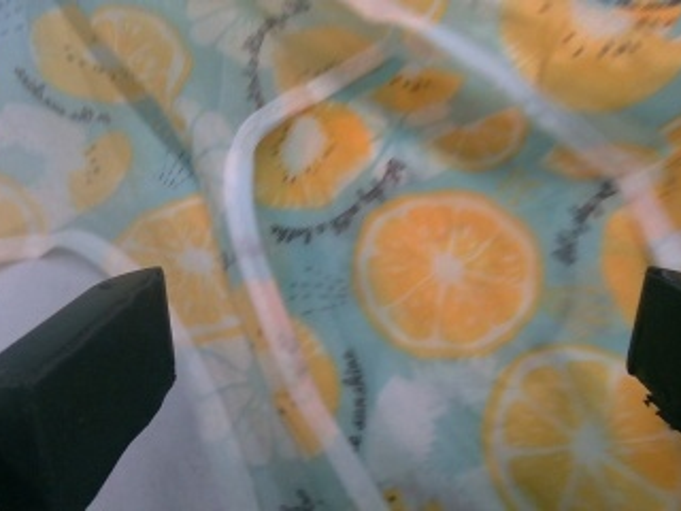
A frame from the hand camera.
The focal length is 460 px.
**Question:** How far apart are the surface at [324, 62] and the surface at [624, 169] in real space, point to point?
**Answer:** About 0.11 metres.

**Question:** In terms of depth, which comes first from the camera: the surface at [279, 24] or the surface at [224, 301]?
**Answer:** The surface at [224, 301].

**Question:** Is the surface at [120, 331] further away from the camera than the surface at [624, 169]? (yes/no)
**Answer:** No.

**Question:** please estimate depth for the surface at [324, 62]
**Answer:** About 0.17 metres.

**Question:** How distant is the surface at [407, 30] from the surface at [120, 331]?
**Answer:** About 0.15 metres.

